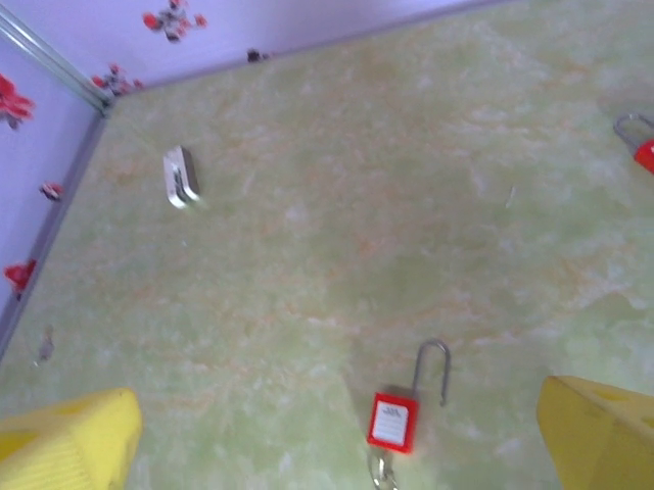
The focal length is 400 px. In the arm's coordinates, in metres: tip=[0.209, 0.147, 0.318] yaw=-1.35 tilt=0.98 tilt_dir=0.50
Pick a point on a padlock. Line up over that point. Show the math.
Padlock: at (639, 150)
Going straight down, the gripper lands at: (473, 440)
Error right in the picture ≈ 0.197 m
Error up in the picture ≈ 0.244 m
Picture right, in the arm's axes = (cos(yaw), sin(yaw)) = (cos(-1.35), sin(-1.35)) = (0.219, -0.976)
Picture up, in the arm's axes = (-sin(yaw), cos(yaw)) = (0.976, 0.219)
Move = error right * picture right + error up * picture up = 0.197 * (0.219, -0.976) + 0.244 * (0.976, 0.219) = (0.281, -0.139) m
Target = tip + move = (0.209, 0.147) + (0.281, -0.139) = (0.490, 0.008) m
Distance to move = sqrt(0.281^2 + (-0.139)^2) = 0.313 m
Lined up to begin with (within 0.02 m)? 0.313 >= 0.02, so no
